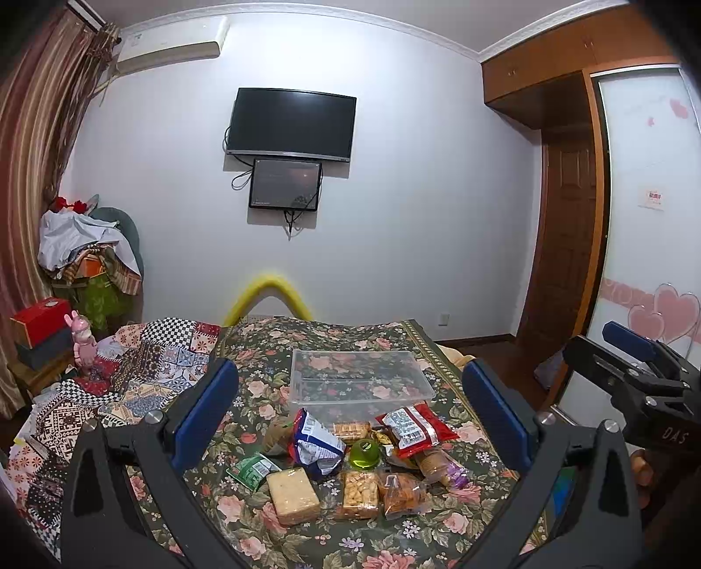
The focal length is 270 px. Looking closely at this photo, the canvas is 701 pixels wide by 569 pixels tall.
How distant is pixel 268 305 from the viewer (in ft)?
5.356

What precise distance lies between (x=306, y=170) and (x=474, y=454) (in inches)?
58.33

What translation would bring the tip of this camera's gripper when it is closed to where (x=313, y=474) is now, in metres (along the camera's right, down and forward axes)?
(-0.053, 0.235, 0.177)

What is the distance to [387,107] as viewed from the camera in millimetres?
1487

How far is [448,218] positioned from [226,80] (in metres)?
1.785

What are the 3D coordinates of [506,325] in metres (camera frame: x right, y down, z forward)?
(1.468, 0.403, 2.228)

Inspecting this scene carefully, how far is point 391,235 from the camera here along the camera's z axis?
171.9cm

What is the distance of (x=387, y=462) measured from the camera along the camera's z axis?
351mm

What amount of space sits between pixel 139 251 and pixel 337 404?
160.7cm

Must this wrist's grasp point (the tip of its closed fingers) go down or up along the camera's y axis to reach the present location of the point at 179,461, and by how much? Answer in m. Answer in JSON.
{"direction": "down", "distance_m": 0.019}

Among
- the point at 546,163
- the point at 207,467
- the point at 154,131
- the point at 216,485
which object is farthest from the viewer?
the point at 546,163

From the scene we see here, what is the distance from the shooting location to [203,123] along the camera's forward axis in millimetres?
1253

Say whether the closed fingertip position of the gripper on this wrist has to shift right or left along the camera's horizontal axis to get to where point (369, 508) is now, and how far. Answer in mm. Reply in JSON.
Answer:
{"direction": "right", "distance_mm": 22}

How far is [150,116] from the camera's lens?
1.126 metres

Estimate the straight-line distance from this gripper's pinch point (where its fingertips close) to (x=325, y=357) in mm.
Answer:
440

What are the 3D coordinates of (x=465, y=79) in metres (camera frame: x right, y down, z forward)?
(0.904, -1.606, 1.534)

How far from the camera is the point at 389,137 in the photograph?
1.547 metres

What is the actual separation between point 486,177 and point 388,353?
182.8 cm

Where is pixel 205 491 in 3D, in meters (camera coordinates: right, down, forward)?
(-0.207, 0.296, 0.252)

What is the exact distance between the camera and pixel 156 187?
1.272 metres

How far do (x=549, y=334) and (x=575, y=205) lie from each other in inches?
42.93

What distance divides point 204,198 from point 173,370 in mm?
1035

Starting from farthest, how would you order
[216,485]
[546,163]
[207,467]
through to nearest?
[546,163]
[207,467]
[216,485]

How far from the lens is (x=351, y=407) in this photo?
0.410 m

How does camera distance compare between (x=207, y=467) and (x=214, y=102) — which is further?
(x=214, y=102)

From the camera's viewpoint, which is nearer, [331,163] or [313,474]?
[313,474]

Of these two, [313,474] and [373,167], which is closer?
[313,474]
